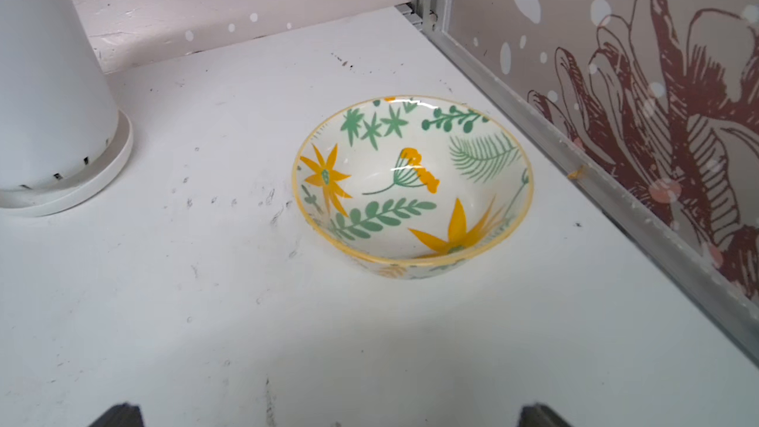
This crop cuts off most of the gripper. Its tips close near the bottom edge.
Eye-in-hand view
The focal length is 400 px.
**Question:** teleop check: sideways distance from claw to the bowl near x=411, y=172? Roughly is fine.
**Answer:** Lining my fingers up with the bowl takes a sideways move of 5 cm to the right.

**Question:** How much approach distance remains between the fingertips and the bowl? Roughly is fine.
**Answer:** To be level with the bowl, the gripper must still advance 18 cm.

